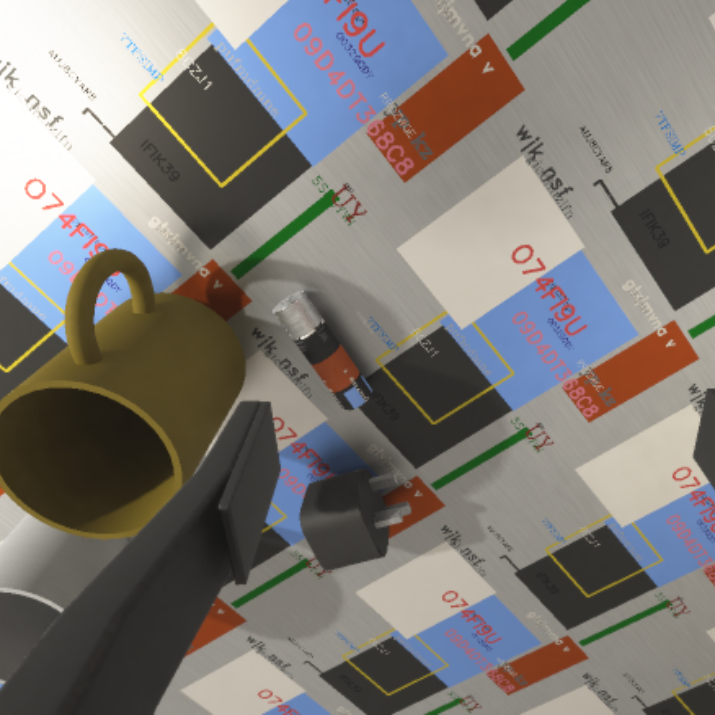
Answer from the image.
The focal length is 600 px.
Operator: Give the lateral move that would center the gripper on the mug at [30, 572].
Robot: 209mm left.
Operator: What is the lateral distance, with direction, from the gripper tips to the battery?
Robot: 63mm left.
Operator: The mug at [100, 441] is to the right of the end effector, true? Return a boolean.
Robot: False
